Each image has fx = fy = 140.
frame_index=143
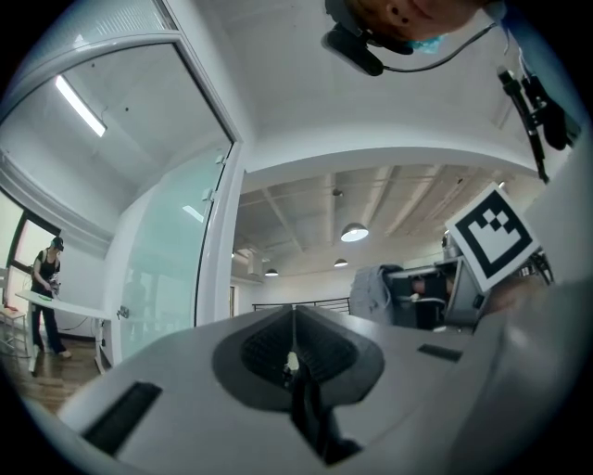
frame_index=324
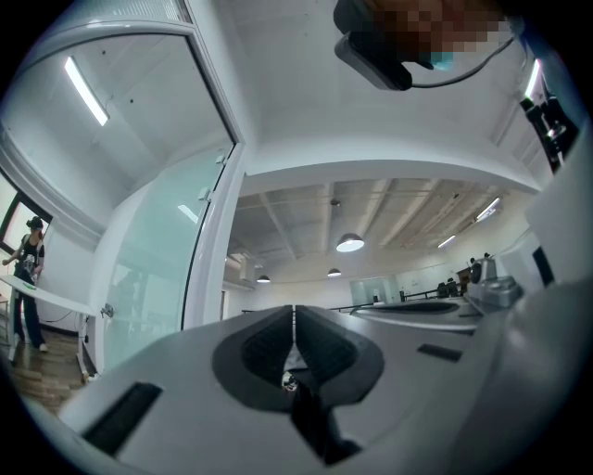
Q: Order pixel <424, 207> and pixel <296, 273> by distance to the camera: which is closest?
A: pixel <424, 207>
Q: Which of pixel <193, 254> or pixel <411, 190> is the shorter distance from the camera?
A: pixel <193, 254>
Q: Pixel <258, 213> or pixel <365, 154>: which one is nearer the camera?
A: pixel <365, 154>
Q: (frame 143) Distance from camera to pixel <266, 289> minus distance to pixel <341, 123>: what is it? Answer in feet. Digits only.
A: 15.6
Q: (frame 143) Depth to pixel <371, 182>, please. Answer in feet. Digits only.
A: 9.8
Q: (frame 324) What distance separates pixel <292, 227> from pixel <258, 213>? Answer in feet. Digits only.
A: 3.9
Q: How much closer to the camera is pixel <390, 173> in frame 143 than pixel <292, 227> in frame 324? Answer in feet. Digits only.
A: 4.8
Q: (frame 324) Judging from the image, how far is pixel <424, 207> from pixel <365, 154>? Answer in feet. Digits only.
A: 14.1
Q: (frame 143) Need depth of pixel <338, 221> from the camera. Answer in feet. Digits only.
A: 15.0
